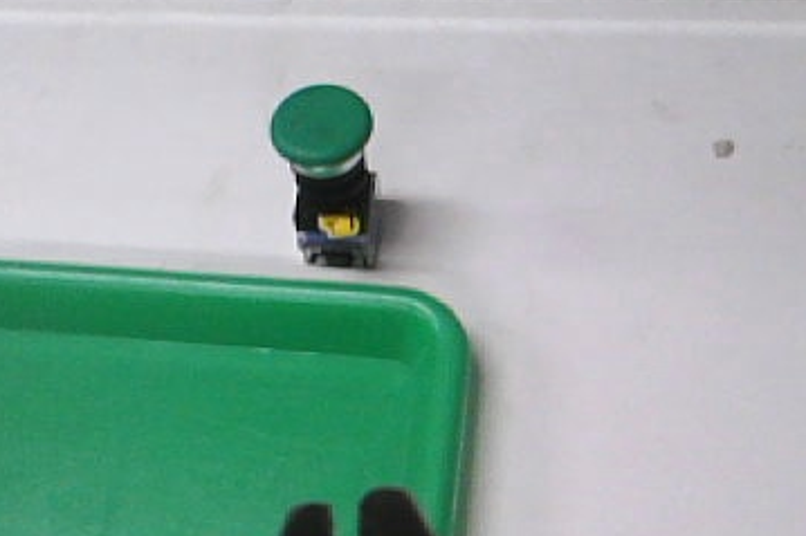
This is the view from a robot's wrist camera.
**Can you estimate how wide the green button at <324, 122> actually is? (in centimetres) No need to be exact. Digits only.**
4

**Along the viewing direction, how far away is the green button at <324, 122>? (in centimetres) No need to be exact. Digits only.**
40

